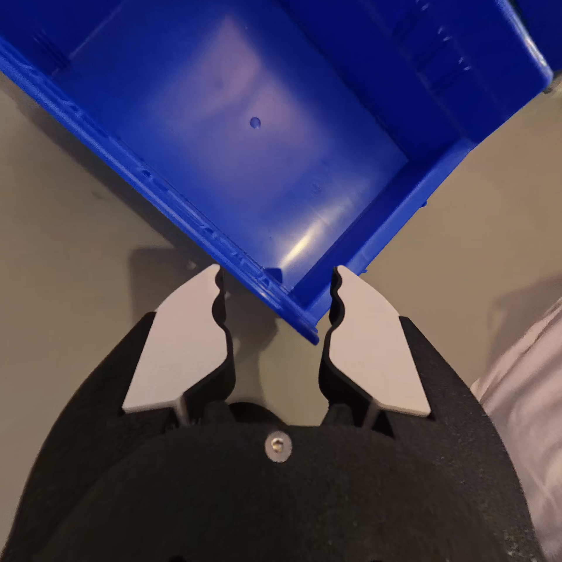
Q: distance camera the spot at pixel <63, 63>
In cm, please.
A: 18.2 cm
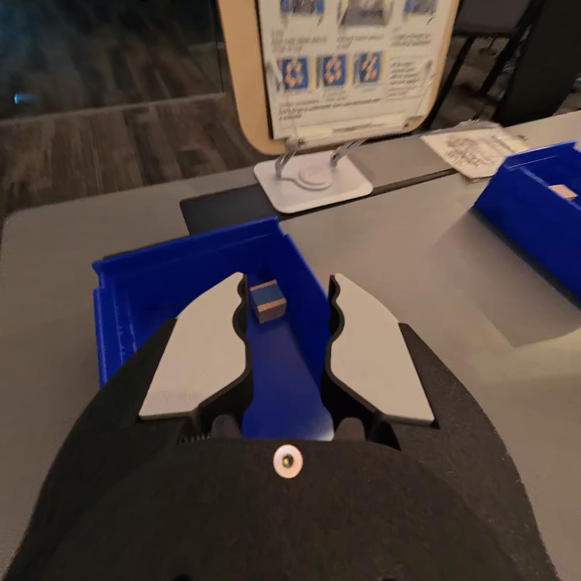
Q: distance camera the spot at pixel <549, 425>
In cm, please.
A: 30.3 cm
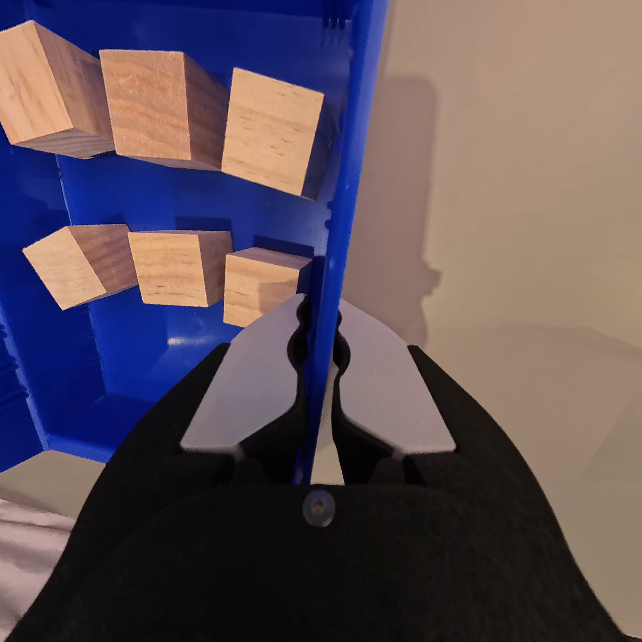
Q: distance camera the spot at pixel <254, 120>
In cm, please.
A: 11.3 cm
